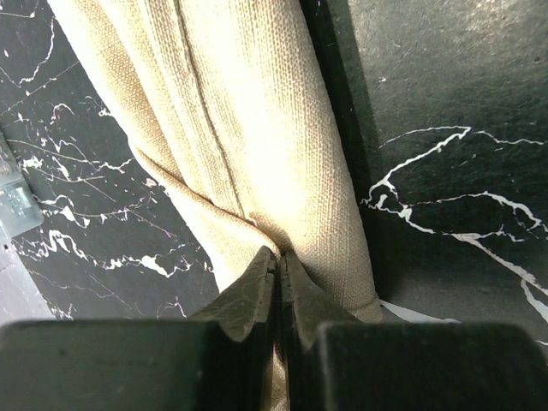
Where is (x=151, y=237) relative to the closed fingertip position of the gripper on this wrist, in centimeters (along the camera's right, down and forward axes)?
(-7.7, 0.1, 8.2)

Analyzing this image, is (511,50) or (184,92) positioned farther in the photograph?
(184,92)

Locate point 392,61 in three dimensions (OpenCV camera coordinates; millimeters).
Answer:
(32, -39, 99)

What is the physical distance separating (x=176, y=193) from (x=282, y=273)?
0.196ft

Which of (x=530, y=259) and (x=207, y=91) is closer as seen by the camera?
(x=530, y=259)

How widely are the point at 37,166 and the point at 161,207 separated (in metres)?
0.162

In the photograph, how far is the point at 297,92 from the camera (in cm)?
10.5

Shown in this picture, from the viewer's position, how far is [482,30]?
0.274 feet

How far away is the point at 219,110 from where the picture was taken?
12.5 cm

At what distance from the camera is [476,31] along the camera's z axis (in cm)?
8.4

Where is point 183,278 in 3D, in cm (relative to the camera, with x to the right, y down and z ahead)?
(-5.5, 4.5, 22.8)

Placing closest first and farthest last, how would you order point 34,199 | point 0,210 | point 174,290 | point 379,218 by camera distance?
1. point 379,218
2. point 174,290
3. point 0,210
4. point 34,199

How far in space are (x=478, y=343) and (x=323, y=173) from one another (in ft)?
0.271

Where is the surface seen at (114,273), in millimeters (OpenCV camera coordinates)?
(-127, 54, 298)

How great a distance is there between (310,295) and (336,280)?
0.100 feet

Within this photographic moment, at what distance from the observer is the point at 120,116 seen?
0.146m

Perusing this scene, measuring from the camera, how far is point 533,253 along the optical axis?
0.097 meters

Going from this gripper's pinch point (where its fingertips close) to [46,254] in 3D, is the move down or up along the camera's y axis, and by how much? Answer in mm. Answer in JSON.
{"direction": "down", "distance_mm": 34}

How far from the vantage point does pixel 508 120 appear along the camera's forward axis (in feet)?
0.288

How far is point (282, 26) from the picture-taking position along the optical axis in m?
0.100

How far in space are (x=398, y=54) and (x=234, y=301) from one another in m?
0.077

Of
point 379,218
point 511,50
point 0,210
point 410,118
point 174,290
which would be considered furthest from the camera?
point 0,210

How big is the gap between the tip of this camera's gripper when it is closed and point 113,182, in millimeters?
134

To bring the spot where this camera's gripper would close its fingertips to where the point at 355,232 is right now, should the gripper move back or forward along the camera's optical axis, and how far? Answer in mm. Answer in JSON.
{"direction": "back", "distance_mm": 32}

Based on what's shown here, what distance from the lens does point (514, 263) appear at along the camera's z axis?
101 millimetres

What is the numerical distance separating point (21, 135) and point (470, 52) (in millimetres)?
321

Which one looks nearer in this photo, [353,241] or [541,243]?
[541,243]
